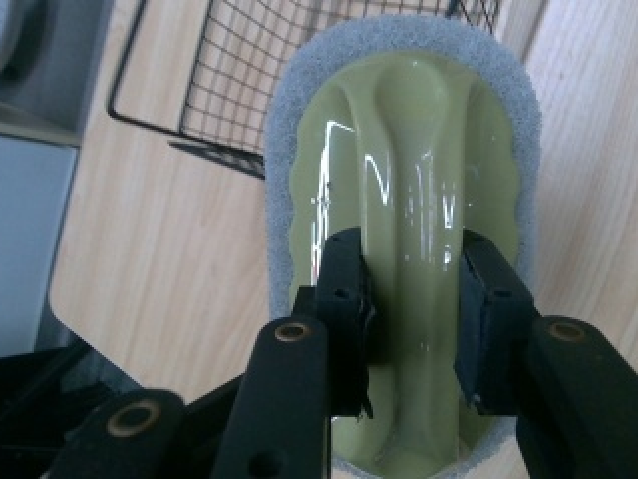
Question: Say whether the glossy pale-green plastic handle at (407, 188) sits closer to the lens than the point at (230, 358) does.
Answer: yes

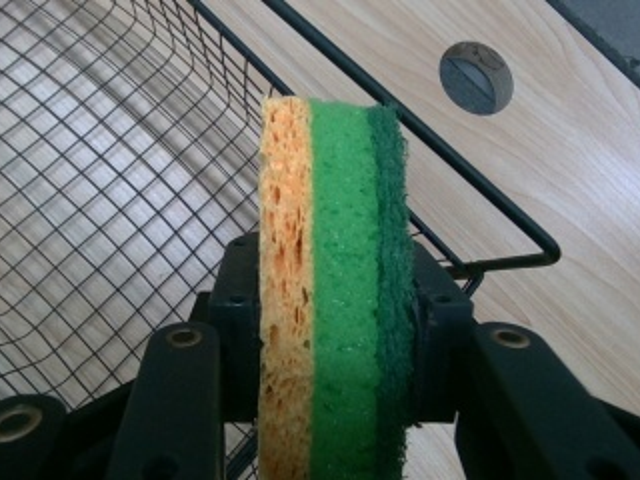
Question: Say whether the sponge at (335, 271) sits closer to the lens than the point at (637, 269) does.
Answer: yes

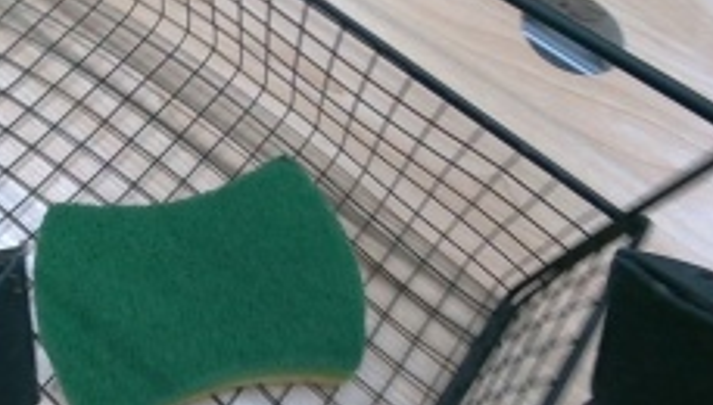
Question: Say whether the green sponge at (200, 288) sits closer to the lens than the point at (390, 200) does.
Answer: yes

